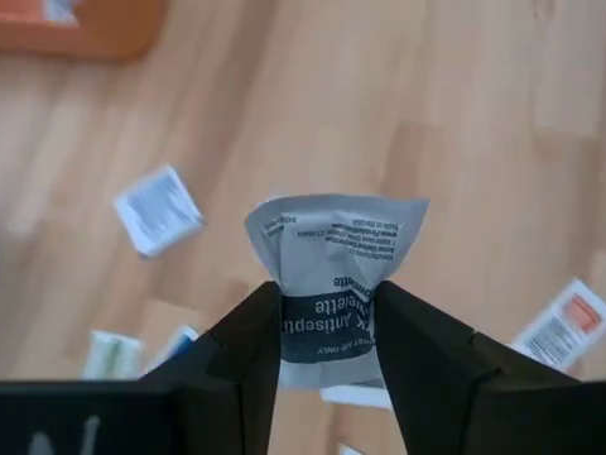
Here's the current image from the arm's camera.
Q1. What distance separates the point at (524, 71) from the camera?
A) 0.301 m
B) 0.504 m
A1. A

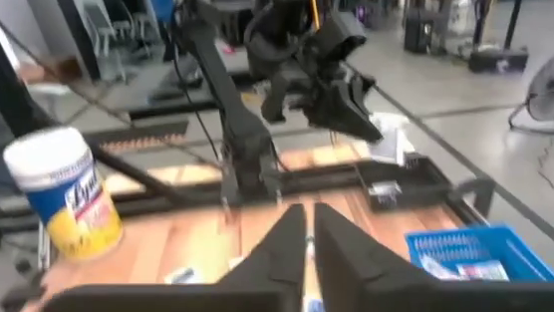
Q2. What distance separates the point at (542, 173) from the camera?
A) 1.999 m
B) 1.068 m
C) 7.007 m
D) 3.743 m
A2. A

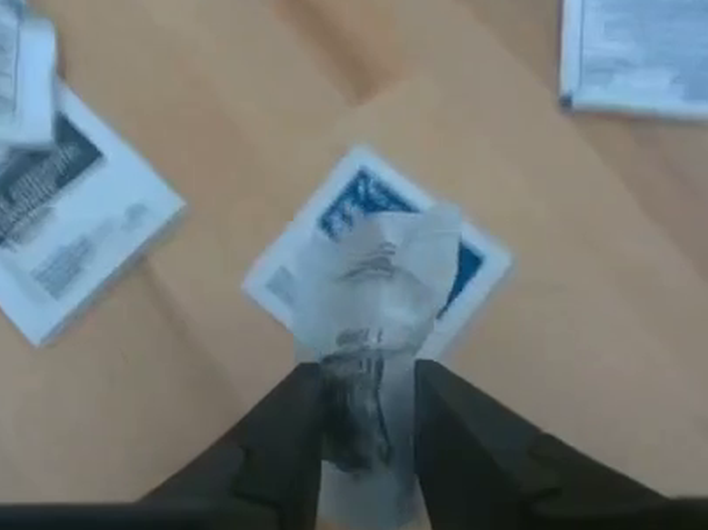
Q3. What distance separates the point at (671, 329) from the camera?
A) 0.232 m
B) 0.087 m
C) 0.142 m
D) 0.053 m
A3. C

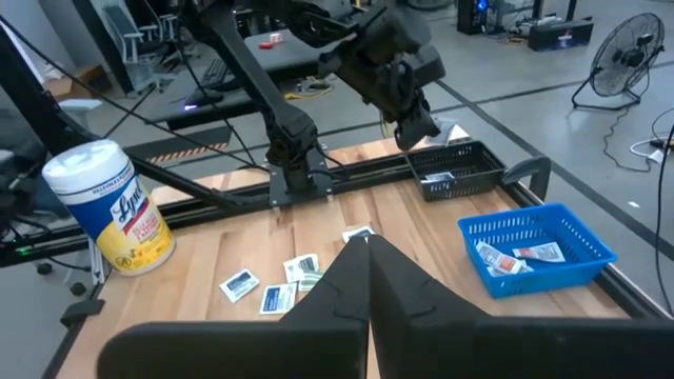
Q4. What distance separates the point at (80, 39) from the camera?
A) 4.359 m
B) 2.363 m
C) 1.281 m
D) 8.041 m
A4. A

